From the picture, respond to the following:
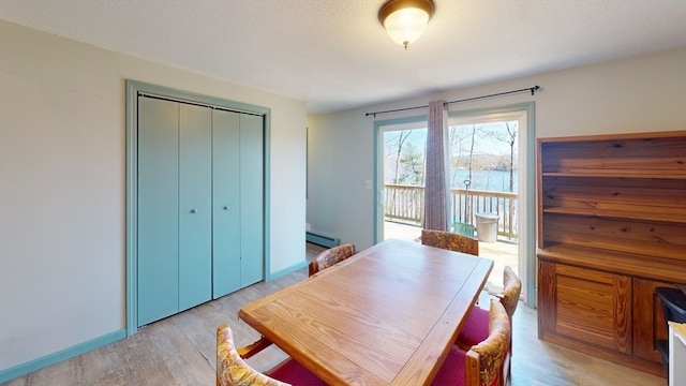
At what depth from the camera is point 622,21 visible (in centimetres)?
162

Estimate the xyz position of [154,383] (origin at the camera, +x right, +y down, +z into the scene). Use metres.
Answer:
(-1.20, 1.22, 1.70)

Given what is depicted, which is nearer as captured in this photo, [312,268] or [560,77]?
[312,268]

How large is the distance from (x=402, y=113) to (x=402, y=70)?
1.07 m

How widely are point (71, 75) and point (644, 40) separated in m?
4.02

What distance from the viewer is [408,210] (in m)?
4.34

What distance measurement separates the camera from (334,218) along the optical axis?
173 inches

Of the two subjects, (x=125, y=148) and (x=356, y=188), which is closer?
(x=125, y=148)

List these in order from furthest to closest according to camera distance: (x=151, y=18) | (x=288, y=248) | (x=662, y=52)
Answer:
(x=288, y=248) → (x=662, y=52) → (x=151, y=18)

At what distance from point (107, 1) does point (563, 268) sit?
3.42 m

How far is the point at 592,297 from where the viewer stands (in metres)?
1.91

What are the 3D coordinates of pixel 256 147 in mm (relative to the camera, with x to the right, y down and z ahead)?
(-987, -521, 3039)

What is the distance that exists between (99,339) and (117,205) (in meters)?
1.03

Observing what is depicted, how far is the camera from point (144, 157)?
2.22m

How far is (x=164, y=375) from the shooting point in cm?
176

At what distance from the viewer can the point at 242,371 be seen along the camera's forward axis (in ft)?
2.36

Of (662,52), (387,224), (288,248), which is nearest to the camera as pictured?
(662,52)

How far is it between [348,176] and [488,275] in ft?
9.12

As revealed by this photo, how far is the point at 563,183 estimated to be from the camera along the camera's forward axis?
7.74ft

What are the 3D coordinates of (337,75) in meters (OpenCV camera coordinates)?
(-0.06, -1.14, 2.58)

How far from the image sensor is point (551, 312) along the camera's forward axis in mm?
2057

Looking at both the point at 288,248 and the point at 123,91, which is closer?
the point at 123,91

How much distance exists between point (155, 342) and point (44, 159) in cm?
154
